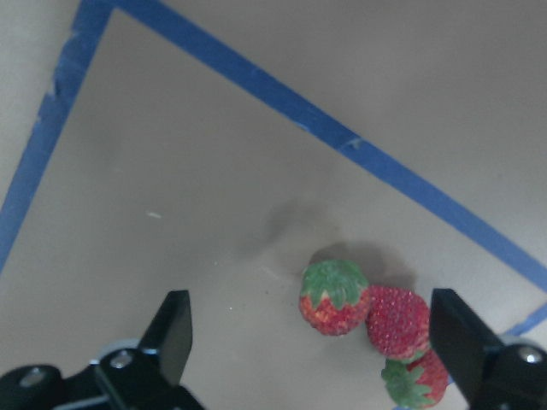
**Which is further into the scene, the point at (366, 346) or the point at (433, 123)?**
The point at (366, 346)

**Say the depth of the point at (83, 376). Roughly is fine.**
10 cm

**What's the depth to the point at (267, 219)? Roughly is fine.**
17 cm

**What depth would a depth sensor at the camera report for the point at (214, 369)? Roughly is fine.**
23 cm

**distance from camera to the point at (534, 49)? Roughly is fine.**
14 cm

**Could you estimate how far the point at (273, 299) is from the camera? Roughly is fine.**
20 cm

